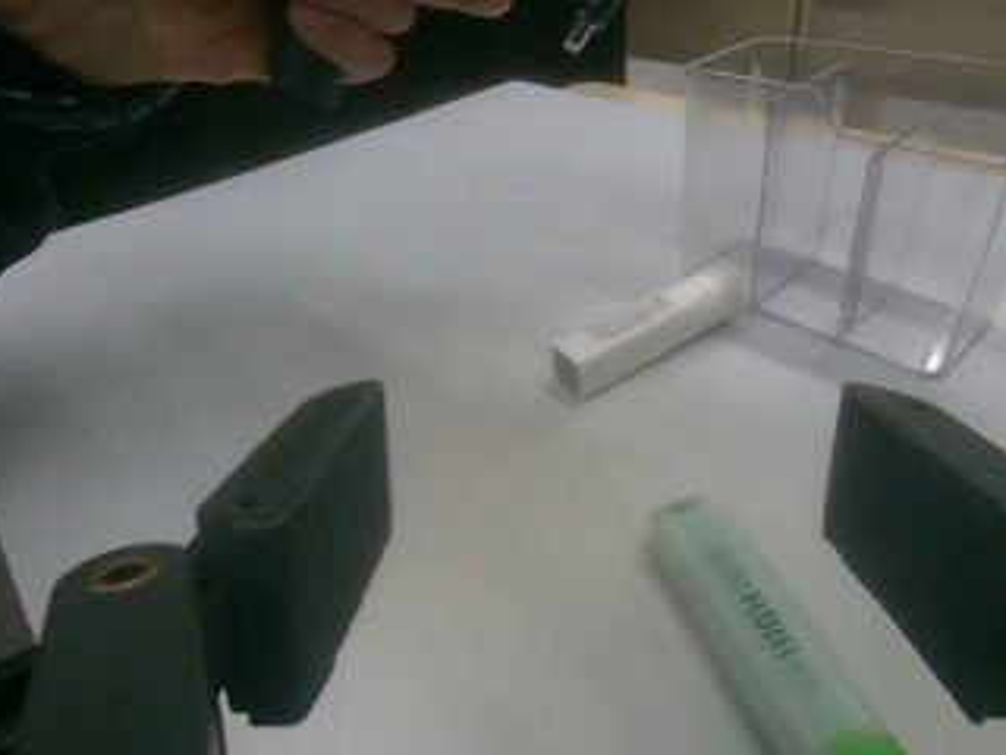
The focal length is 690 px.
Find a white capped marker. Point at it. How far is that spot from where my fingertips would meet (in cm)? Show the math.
Where the fingertips would meet: at (599, 417), depth ~ 11.2 cm
White capped marker: at (649, 328), depth ~ 27.5 cm
Forward = object depth - fingertip depth = 27.5 - 11.2 = 16.3 cm
Right of the fingertips ~ 3.3 cm
Down from the fingertips ~ -2.6 cm
Distance = sqrt(forward**2 + right**2 + down**2) = sqrt(16.3**2 + 3.3**2 + (-2.6)**2) = 16.8 cm
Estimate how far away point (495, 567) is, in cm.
21.2
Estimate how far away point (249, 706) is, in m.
0.07
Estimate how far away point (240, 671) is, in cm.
6.9
